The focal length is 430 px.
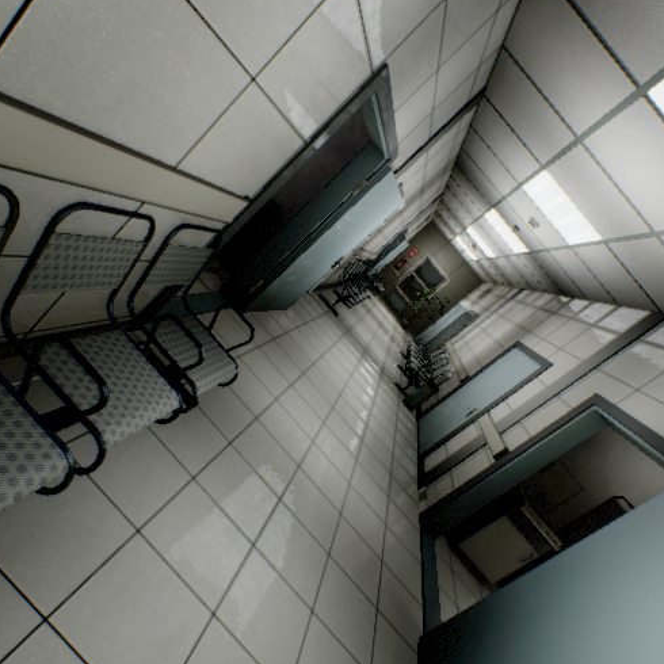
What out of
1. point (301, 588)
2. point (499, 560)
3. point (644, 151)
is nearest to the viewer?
point (301, 588)

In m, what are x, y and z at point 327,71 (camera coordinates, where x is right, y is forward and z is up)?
(-0.02, 2.00, 1.15)

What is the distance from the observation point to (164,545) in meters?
1.94

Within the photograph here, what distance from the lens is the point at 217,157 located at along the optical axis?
6.33ft

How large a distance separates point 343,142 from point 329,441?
10.4 ft

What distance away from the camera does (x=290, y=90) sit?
1.91 meters

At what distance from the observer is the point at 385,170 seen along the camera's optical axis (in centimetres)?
406

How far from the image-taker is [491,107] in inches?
182

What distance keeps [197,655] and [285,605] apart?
637mm

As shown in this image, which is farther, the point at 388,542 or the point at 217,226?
the point at 388,542

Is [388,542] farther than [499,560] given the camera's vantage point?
No

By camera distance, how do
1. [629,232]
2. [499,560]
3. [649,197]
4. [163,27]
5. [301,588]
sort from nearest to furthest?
[163,27] < [301,588] < [649,197] < [629,232] < [499,560]

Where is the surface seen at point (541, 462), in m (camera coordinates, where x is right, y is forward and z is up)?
(2.03, 4.10, -1.28)

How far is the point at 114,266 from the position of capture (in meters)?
1.83

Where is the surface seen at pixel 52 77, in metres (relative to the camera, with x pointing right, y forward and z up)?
(-0.67, 1.09, 0.61)

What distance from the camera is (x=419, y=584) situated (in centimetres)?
353

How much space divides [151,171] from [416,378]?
940cm

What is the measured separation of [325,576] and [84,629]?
154cm

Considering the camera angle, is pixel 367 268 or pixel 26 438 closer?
pixel 26 438

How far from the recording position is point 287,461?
327 centimetres

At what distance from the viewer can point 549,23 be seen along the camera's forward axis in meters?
2.92

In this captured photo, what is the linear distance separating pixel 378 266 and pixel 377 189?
9600 millimetres

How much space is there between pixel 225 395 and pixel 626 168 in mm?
3460
